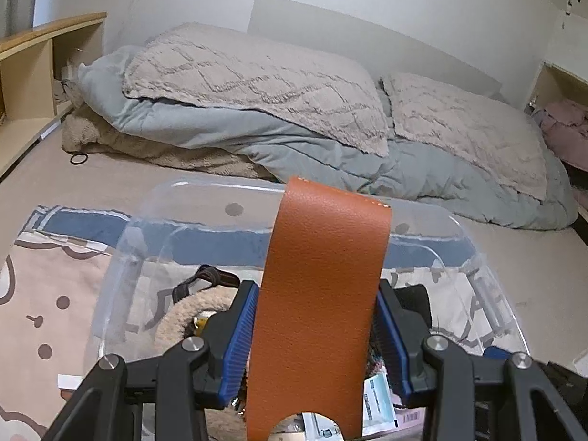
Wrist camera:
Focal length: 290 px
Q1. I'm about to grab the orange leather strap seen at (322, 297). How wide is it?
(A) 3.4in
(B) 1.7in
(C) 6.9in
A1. B

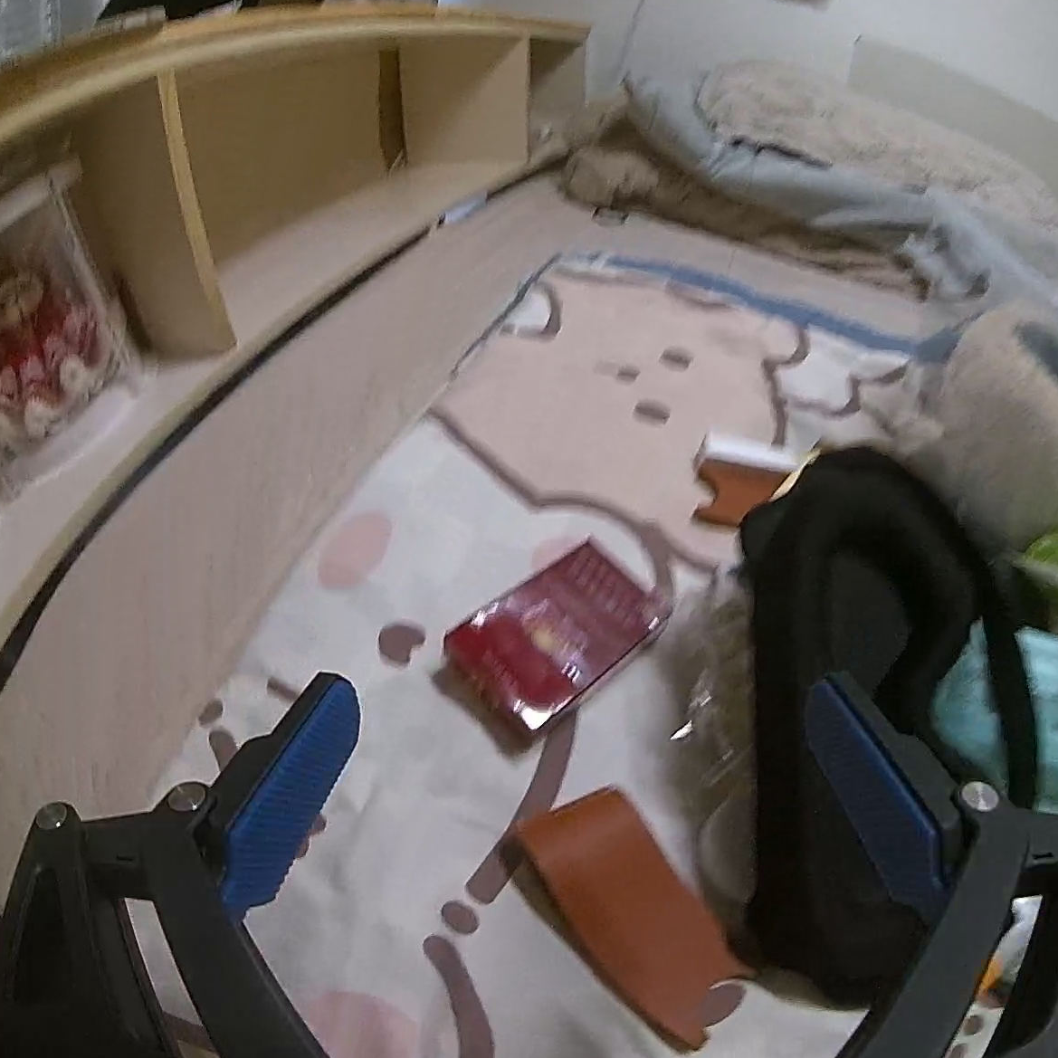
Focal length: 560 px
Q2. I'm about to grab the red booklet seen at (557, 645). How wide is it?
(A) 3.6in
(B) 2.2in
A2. B

